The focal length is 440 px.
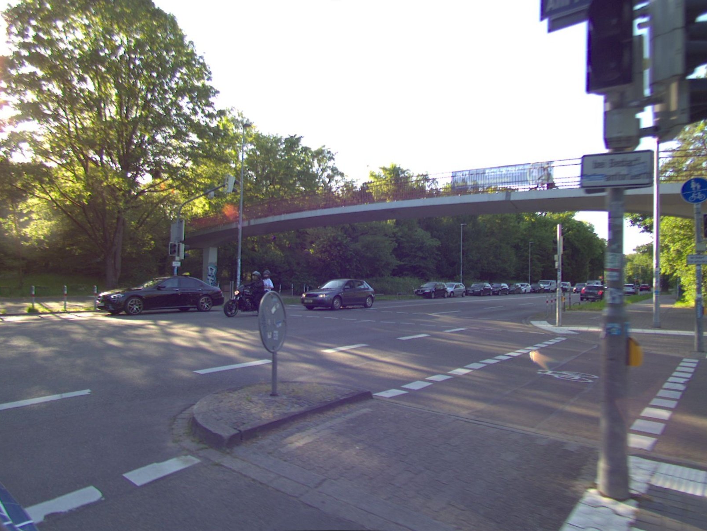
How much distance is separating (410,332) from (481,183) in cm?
1252

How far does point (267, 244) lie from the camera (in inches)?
1806

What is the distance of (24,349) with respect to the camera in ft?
25.2

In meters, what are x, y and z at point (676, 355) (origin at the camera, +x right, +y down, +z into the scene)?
(6.80, 1.85, 9.54)

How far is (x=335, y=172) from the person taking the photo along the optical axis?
70.9 metres

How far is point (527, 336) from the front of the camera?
12229 millimetres

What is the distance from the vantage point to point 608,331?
1356cm

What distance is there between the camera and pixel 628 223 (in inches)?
2752

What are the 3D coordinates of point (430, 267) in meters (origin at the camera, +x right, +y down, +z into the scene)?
(9.06, 0.18, 52.32)

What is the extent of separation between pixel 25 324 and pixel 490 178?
19450 millimetres

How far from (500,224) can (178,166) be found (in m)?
53.9

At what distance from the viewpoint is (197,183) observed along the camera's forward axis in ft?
93.2

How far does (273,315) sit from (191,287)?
15.4 ft

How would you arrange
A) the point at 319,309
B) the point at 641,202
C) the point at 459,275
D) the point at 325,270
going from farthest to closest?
the point at 459,275 → the point at 325,270 → the point at 641,202 → the point at 319,309

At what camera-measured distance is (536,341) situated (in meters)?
11.4

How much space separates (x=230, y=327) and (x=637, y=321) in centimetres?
1399

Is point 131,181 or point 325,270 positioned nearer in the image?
point 131,181

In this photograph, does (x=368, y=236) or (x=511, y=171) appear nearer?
(x=511, y=171)

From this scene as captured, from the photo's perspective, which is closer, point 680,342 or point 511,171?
point 680,342

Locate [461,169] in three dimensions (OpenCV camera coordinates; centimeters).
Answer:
(558, -481, 2290)

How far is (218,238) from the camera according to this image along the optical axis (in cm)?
3769

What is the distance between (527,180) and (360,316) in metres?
10.9

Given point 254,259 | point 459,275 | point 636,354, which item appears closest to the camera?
point 636,354
